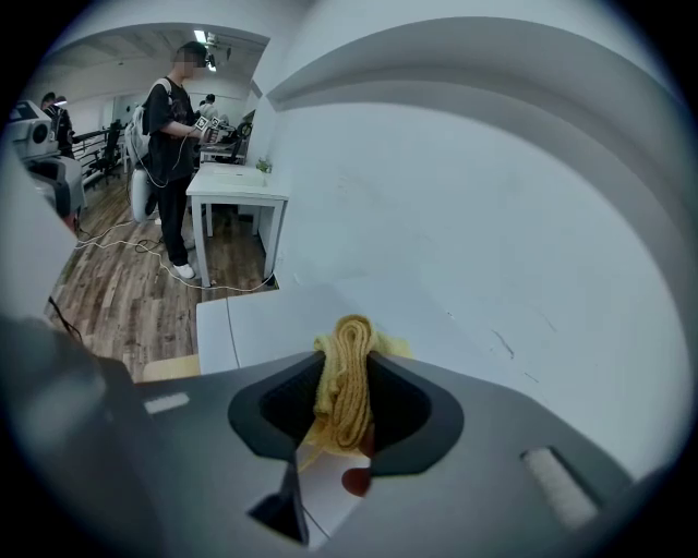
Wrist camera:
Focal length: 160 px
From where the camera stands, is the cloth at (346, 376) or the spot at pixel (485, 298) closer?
The cloth at (346, 376)
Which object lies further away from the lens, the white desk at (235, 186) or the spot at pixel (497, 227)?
The white desk at (235, 186)
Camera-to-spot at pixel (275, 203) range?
Roughly 38.1 inches
